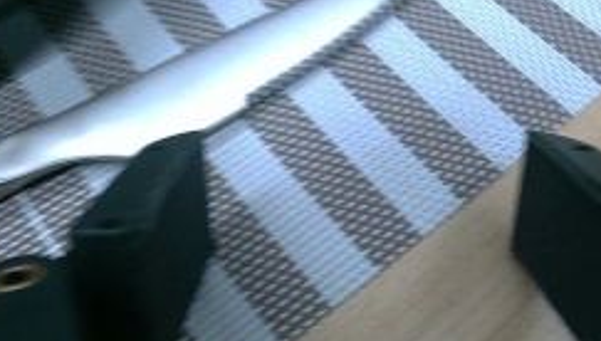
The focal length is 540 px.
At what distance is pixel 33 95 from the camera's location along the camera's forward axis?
12.7 cm

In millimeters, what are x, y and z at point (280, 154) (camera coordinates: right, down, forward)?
(-4, -3, 116)

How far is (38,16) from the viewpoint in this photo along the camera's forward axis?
13.7 centimetres

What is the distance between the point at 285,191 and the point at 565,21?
3.16 inches

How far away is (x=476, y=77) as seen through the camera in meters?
0.122

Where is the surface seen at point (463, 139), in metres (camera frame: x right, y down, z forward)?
(0.036, -0.007, 0.115)

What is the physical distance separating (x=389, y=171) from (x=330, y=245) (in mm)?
21

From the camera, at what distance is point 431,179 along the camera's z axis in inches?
4.38

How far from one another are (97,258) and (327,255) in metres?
0.048

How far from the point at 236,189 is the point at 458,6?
71 millimetres

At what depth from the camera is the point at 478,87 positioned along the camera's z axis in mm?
121

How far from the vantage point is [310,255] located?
0.105 metres

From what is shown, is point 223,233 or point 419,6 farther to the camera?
point 419,6

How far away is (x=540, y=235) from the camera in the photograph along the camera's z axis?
8.6 cm

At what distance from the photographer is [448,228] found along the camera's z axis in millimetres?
107

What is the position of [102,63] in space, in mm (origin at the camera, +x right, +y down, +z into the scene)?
(-46, -25, 130)

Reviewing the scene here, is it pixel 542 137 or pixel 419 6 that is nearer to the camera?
pixel 542 137

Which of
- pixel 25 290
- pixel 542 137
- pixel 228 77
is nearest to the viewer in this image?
pixel 25 290

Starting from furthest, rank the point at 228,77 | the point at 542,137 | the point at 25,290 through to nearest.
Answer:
the point at 228,77, the point at 542,137, the point at 25,290

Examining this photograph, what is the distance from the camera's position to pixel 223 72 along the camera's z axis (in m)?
0.120
